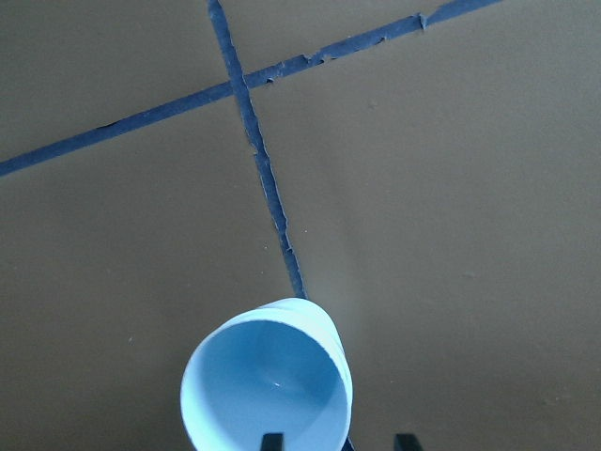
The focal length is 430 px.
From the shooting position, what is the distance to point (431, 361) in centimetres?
28.4

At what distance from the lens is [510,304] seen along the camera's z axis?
0.278 m

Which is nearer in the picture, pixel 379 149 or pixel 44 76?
pixel 379 149

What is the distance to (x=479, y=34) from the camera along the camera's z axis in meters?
0.275

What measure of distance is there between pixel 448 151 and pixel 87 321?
274 millimetres

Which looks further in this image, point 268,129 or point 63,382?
point 63,382

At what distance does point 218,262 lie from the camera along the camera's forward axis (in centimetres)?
29.7

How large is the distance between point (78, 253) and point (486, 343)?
28.5 cm

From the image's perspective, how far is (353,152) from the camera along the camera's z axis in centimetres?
28.6

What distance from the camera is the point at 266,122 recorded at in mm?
291

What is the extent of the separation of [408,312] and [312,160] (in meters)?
0.118

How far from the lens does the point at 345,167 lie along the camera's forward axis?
0.286 metres

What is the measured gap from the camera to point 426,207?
28.2 centimetres

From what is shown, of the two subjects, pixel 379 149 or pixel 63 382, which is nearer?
pixel 379 149

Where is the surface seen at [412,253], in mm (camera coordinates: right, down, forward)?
(72, 19, 283)

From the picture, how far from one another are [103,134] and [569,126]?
1.009ft

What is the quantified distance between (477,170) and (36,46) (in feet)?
1.038

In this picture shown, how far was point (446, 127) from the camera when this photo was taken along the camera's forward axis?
0.279m

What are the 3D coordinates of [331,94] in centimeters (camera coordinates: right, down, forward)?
(1.9, -8.5, 28.6)

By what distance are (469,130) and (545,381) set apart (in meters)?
0.168

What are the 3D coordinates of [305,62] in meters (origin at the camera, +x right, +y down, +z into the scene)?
(0.003, -0.107, 0.287)
